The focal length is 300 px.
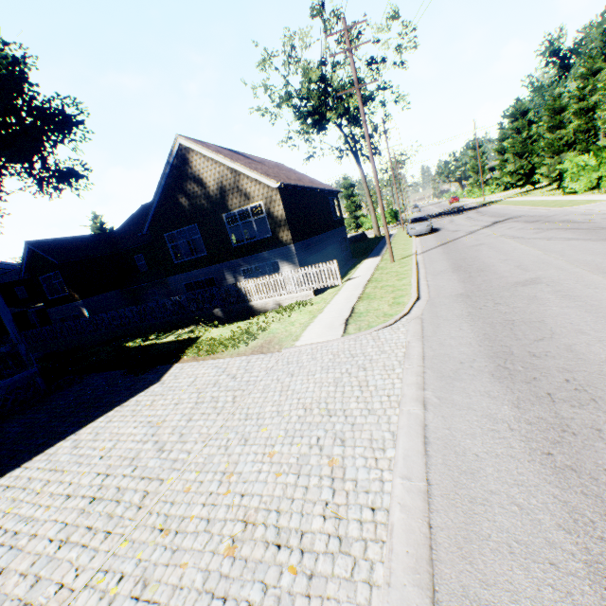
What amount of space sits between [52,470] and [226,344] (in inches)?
216

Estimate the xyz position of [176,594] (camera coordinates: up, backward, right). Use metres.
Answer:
(-2.83, -2.94, -1.23)

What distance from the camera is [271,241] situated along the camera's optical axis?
725 inches

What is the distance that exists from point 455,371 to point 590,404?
69.2 inches

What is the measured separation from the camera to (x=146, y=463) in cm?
521

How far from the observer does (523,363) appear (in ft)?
16.5

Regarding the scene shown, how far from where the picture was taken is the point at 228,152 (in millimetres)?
20297

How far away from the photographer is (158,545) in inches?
140

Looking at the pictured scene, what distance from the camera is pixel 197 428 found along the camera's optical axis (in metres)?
5.86

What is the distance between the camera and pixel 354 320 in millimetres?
9180

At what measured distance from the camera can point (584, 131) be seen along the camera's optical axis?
43938mm

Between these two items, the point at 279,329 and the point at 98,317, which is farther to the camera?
the point at 98,317

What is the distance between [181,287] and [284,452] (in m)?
19.5

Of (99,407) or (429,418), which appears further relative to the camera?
(99,407)

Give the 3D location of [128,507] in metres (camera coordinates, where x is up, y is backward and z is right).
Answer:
(-2.91, -4.32, -2.49)

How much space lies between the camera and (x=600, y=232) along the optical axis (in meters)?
11.6

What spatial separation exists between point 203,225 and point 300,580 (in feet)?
64.2

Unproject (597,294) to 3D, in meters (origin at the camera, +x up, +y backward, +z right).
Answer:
(0.18, -6.72, 6.52)

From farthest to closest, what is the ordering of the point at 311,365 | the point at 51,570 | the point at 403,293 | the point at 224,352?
the point at 403,293, the point at 224,352, the point at 311,365, the point at 51,570

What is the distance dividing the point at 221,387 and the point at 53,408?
19.4 feet

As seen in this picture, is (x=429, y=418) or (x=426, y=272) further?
(x=426, y=272)

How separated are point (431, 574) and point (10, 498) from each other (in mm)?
6839

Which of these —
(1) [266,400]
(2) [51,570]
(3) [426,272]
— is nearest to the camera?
(2) [51,570]
